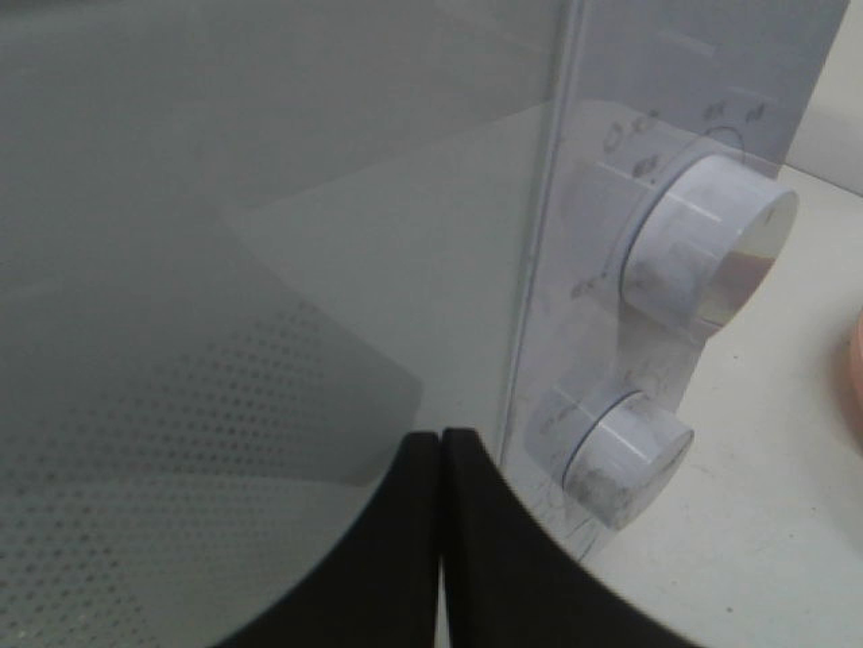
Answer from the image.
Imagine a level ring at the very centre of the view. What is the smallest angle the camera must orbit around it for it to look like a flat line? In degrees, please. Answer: Roughly 42°.
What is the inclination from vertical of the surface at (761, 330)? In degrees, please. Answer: Roughly 90°.
